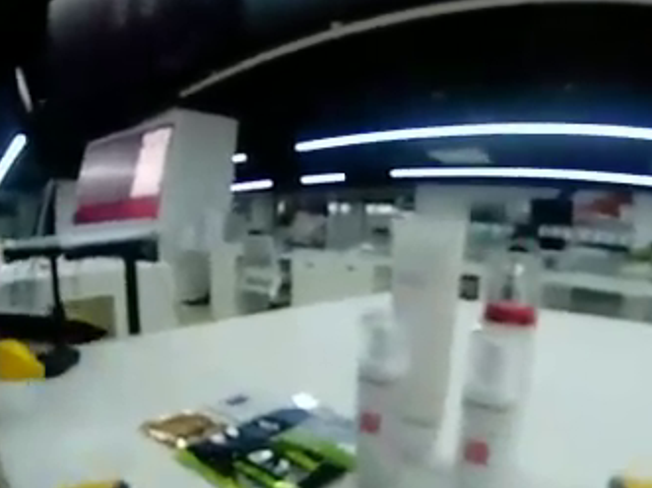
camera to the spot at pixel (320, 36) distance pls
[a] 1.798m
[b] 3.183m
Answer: [b]
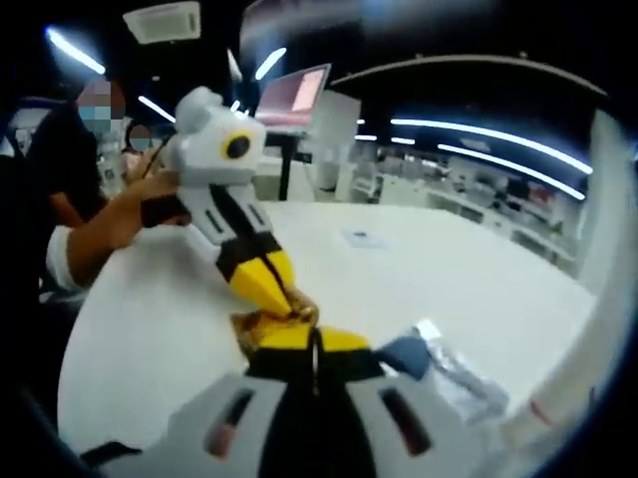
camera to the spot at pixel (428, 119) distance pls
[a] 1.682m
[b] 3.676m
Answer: [b]
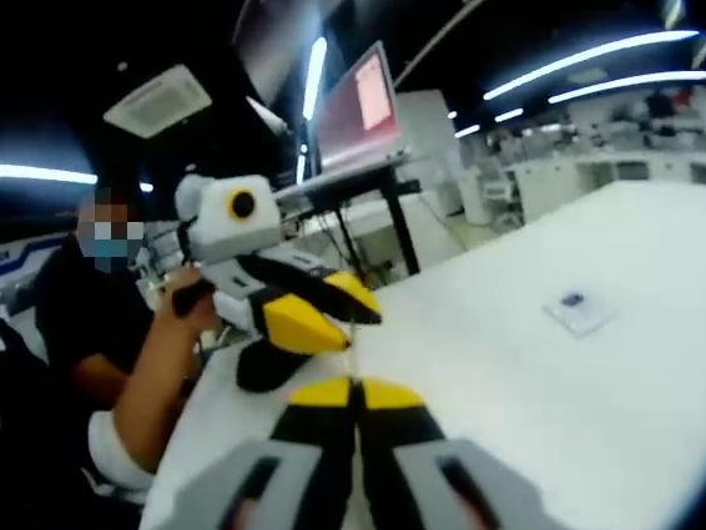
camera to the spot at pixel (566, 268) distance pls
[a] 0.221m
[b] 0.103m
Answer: [a]
